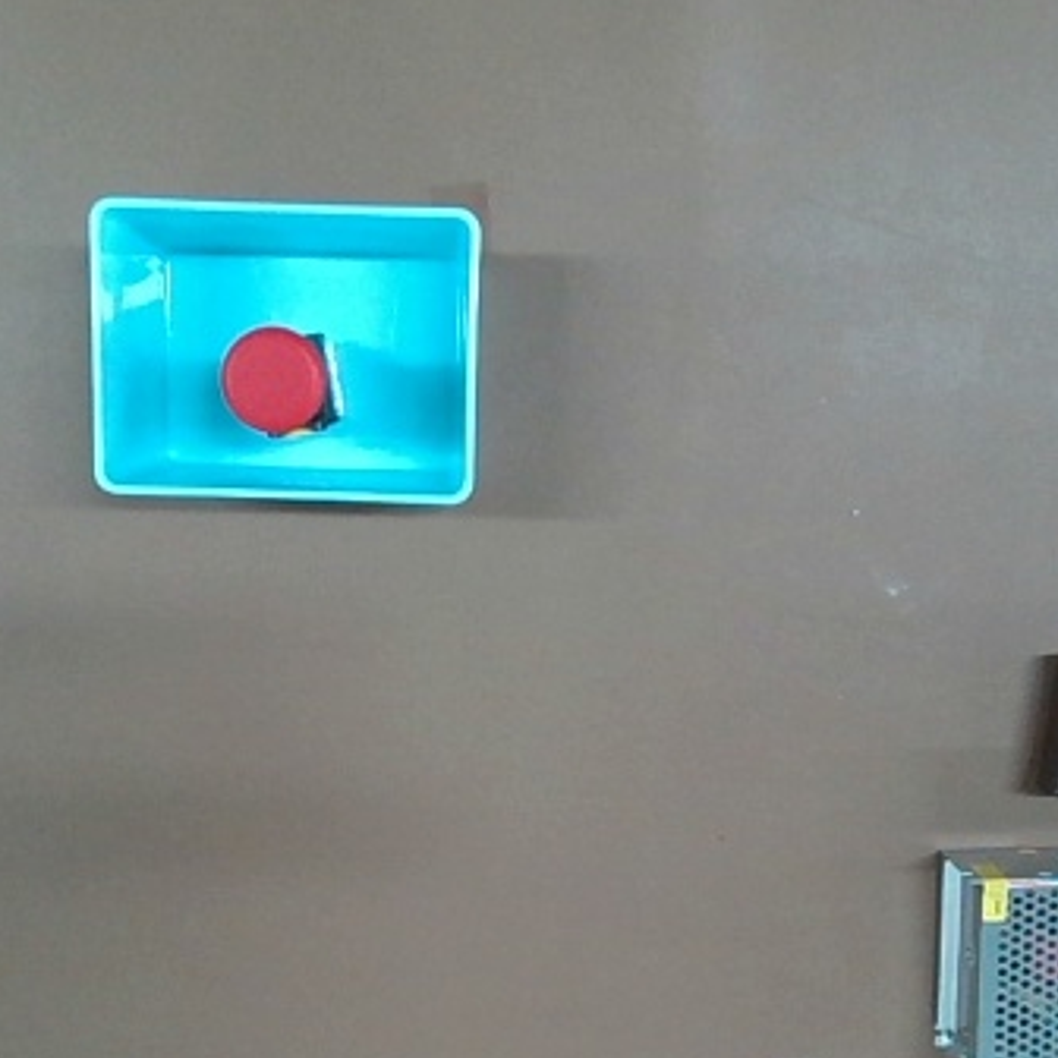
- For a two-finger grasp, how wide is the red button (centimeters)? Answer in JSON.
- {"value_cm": 3.9}
